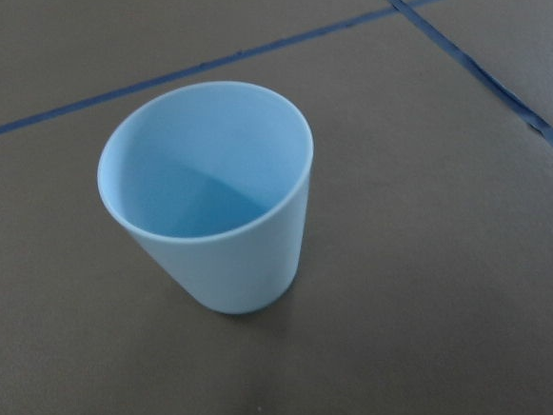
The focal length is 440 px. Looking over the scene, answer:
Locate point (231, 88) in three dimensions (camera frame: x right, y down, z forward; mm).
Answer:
(-18, -48, 178)

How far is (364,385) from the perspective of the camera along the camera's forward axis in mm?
184

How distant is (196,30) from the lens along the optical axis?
36.1cm

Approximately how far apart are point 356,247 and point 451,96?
0.129 metres

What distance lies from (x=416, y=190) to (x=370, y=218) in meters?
0.031

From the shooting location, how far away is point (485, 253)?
0.704 ft

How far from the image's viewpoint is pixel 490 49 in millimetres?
309

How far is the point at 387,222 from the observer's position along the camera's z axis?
231 millimetres

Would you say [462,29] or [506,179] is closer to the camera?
[506,179]

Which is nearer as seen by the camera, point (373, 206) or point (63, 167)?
point (373, 206)

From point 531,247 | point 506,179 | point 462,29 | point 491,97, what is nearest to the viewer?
point 531,247

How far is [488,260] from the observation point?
0.696 feet

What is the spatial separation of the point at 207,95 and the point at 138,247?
0.099 meters

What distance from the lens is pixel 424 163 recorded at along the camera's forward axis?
0.827 ft

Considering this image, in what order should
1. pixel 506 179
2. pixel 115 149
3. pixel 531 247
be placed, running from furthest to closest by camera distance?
1. pixel 506 179
2. pixel 531 247
3. pixel 115 149

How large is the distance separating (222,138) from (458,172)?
135 millimetres

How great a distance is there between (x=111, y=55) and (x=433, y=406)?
1.080 feet

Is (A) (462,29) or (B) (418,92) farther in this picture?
(A) (462,29)

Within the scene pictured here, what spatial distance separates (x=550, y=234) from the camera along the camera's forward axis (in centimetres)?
21.7

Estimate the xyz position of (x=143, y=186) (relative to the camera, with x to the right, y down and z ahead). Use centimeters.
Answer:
(-5.5, -0.9, 18.3)

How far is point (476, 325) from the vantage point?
19.4 cm

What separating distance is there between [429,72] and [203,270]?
222 millimetres

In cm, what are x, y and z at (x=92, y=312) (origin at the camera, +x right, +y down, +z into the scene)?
(-9.0, 5.2, 21.7)
